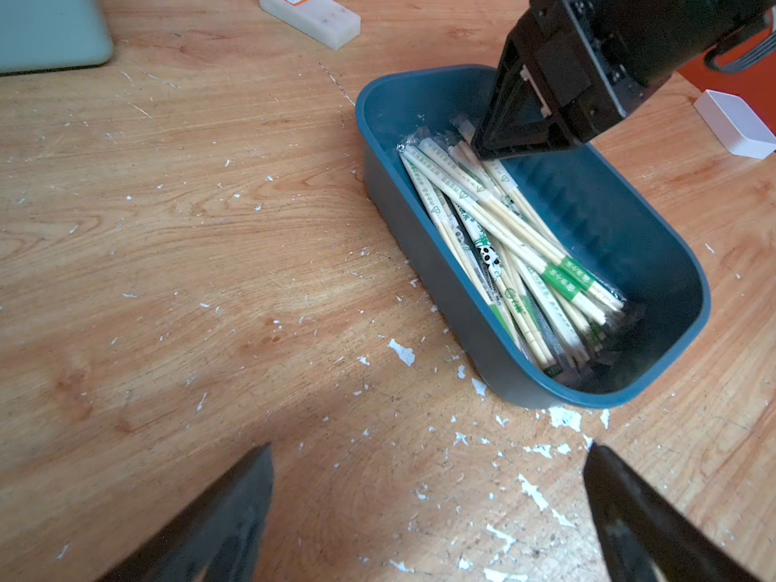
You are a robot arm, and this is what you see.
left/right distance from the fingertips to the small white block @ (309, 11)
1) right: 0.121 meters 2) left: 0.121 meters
2
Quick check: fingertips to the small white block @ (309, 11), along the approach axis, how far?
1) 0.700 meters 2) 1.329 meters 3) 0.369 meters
3
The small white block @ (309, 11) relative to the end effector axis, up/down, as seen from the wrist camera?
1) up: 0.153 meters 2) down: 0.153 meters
1
